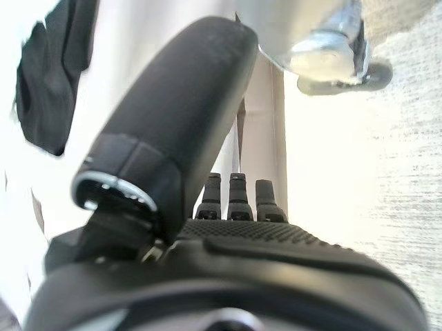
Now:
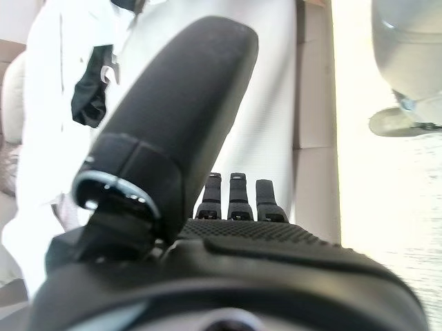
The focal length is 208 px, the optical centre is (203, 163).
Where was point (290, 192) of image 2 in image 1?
[237, 157]
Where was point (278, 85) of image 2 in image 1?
hidden
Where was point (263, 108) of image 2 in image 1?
hidden
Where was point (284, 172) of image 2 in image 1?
[231, 137]
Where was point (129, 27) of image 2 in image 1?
out of view
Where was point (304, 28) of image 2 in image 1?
out of view
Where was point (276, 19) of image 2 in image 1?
out of view
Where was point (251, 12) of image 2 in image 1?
out of view
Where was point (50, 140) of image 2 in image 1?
out of view
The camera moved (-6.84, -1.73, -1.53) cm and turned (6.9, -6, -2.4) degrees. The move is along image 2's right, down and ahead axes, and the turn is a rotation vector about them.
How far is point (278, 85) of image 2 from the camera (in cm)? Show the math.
In image 1: hidden, so can't triangulate
Depth ≈ 43.8 cm
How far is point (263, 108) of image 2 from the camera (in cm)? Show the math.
In image 1: hidden, so can't triangulate
Depth ≈ 43.6 cm
